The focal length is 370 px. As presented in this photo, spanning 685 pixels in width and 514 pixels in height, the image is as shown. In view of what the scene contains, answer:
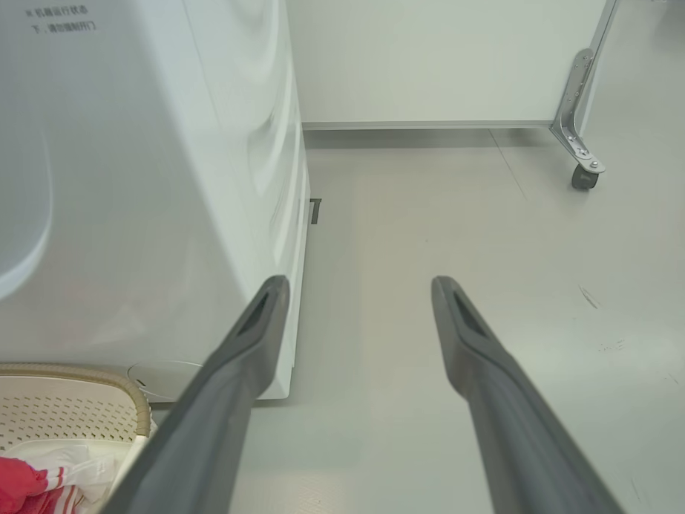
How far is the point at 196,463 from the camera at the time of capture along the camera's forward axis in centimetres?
5.6

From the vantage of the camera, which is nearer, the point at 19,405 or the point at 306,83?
the point at 19,405

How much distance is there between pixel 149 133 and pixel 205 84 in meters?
0.049

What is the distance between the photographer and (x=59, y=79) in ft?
0.529

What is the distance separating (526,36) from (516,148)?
0.249 metres

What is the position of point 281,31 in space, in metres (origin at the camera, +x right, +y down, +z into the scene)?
(-0.077, -0.284, 0.454)

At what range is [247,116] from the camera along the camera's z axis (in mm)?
298

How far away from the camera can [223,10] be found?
0.235 metres

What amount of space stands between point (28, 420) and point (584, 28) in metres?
1.044

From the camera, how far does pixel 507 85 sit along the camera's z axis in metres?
0.757

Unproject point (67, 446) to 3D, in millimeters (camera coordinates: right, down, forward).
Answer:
(-309, 213, 404)

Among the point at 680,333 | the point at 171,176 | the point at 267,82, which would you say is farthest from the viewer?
the point at 680,333

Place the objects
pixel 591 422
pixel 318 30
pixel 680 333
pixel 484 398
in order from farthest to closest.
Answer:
pixel 318 30 → pixel 680 333 → pixel 591 422 → pixel 484 398

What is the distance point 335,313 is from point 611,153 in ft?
2.528

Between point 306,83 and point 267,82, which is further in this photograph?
point 306,83

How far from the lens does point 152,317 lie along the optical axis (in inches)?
11.74

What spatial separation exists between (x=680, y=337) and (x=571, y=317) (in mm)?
146

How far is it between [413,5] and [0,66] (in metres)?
0.671

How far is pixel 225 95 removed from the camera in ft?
0.804

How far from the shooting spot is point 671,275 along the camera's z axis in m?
0.574

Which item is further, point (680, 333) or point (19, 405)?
point (680, 333)

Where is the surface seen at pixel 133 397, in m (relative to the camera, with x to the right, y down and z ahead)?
(-0.182, 0.122, 0.318)

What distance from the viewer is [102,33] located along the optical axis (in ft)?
0.490
